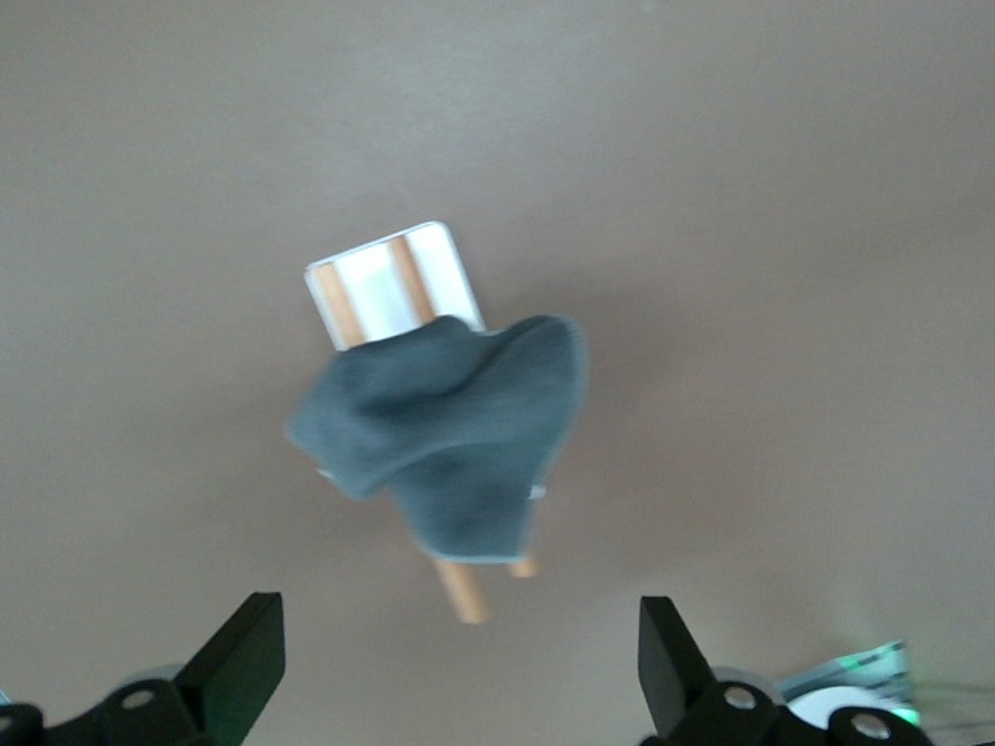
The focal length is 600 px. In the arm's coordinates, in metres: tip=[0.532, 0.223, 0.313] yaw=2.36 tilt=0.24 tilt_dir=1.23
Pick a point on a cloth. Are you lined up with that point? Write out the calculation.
Cloth: pixel (451, 415)
Where the gripper would land: (448, 386)
Offset right in the picture: about 0.001 m
Offset up in the picture: about -0.013 m
Picture right, in the arm's axes = (cos(yaw), sin(yaw)) = (cos(2.36), sin(2.36)) = (-0.710, 0.704)
Picture up, in the arm's axes = (-sin(yaw), cos(yaw)) = (-0.704, -0.710)
Move = offset right * picture right + offset up * picture up = 0.001 * (-0.710, 0.704) + (-0.013) * (-0.704, -0.710) = (0.008, 0.010) m
Goal = tip + move = (0.532, 0.223) + (0.008, 0.010) = (0.540, 0.233) m
Distance to move = sqrt(0.008^2 + 0.010^2) = 0.013 m
Lined up (within 0.02 m)? 0.013 < 0.02, so yes
